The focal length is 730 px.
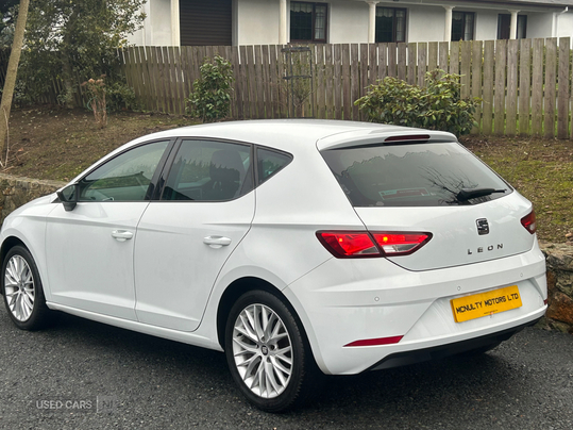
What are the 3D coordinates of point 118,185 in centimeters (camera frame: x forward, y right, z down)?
(522, -119, -21)

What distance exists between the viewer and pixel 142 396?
14.7ft

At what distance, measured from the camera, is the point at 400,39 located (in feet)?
94.1

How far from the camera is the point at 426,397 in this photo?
4374mm

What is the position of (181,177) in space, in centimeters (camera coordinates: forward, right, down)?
(478, -68, -25)

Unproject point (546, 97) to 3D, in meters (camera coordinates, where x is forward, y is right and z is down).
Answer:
(10.90, 3.87, -1.74)

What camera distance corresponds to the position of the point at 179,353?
17.5 ft

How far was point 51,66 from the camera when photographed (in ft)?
61.6

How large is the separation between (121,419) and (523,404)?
7.56 feet

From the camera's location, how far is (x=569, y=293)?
18.6ft

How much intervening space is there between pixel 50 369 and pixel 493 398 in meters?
2.91

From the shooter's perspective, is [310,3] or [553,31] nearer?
[310,3]

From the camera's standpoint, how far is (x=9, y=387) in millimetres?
4665

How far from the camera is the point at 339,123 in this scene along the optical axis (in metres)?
4.66

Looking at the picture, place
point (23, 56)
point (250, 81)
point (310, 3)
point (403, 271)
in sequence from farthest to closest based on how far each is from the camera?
point (310, 3)
point (23, 56)
point (250, 81)
point (403, 271)

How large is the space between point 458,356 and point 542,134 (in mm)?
6858

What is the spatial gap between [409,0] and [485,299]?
967 inches

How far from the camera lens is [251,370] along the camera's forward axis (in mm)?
4233

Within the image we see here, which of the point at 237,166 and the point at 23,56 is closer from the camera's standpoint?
the point at 237,166

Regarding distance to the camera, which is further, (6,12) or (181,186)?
(6,12)

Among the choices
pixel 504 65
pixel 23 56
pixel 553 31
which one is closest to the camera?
pixel 504 65

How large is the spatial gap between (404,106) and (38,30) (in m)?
11.2

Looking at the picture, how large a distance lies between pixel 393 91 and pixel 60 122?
973 cm
